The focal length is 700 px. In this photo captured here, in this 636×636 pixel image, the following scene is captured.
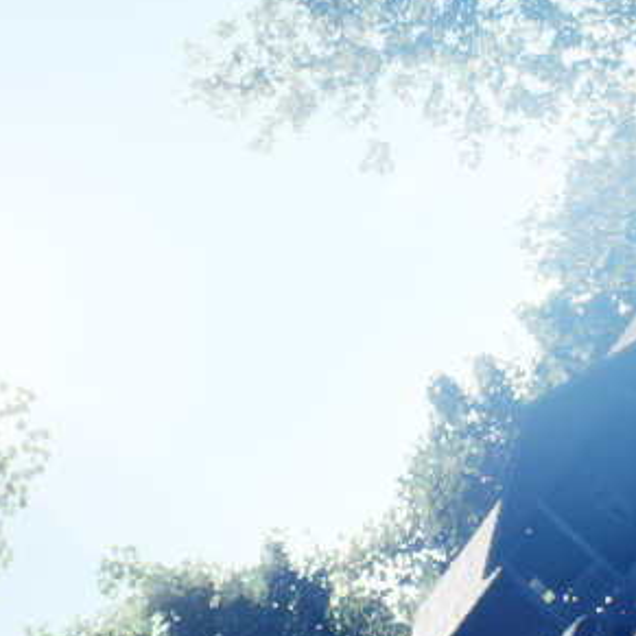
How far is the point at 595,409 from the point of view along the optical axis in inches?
900

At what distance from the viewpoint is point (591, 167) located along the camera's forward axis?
62921 millimetres

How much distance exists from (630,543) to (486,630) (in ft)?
24.6

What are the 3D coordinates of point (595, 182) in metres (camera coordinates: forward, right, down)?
(63.78, 27.33, -13.30)

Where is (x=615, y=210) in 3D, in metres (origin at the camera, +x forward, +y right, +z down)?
(62.49, 28.63, -10.29)

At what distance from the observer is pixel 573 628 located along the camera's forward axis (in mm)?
19666

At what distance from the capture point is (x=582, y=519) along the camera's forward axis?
1111 inches

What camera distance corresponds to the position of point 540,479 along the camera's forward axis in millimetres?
24097

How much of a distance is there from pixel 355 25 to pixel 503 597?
23752mm

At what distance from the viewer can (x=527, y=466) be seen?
24.3 m

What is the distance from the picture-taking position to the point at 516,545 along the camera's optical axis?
2738cm

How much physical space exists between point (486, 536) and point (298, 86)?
2376cm

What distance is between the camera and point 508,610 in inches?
1192

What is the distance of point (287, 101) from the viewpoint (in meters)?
18.3

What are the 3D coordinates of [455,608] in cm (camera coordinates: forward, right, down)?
(3179, 628, 1222)

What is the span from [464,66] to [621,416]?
15238 mm
